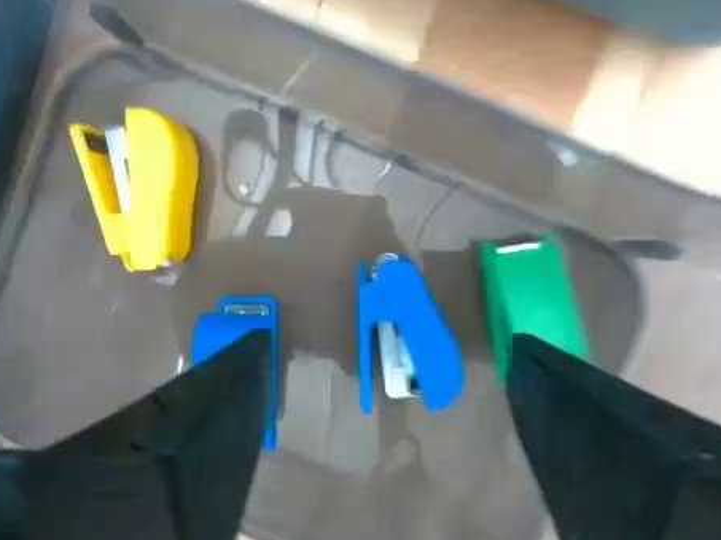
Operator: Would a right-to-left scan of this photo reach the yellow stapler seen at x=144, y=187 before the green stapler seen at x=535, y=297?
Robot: No
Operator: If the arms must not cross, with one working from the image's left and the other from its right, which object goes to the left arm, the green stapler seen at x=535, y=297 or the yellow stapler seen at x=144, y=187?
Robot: The yellow stapler
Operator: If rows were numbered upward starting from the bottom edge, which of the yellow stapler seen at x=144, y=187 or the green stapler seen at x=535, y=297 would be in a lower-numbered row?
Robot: The green stapler
